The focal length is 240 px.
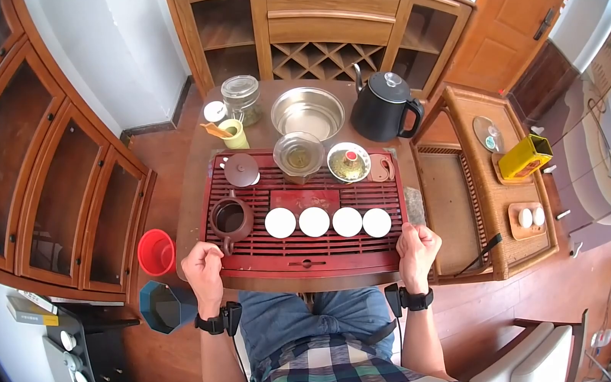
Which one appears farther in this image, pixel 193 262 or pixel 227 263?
pixel 227 263

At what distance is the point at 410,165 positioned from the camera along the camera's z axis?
1.876 ft

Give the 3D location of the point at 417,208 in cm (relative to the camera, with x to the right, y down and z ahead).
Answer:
(25.9, 4.2, 50.1)

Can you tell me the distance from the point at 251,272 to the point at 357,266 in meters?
0.20

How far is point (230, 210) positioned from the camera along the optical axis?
48.6 centimetres

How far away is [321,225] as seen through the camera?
412mm

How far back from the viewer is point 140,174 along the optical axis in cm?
100.2

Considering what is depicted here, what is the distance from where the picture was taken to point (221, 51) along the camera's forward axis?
122.9cm

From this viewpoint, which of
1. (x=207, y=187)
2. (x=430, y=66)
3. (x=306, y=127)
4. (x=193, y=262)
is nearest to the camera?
(x=193, y=262)

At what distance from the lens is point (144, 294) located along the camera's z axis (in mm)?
711

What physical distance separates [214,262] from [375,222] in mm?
284

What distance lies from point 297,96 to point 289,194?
234 millimetres

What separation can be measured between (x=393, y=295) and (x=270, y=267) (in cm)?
23.9

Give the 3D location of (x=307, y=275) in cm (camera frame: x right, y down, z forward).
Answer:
(0.4, 15.7, 42.0)

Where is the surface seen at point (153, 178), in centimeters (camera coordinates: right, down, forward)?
(-83.8, -5.6, 109.9)

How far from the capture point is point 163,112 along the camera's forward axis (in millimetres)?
1133

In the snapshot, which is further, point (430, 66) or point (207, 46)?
point (430, 66)

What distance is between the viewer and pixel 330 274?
0.42 meters

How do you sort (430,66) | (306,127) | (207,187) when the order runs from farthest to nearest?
(430,66) > (306,127) > (207,187)

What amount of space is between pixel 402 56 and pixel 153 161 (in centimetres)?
181.5

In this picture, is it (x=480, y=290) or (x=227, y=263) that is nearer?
(x=227, y=263)

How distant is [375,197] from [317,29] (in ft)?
2.65

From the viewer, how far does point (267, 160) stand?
0.50m
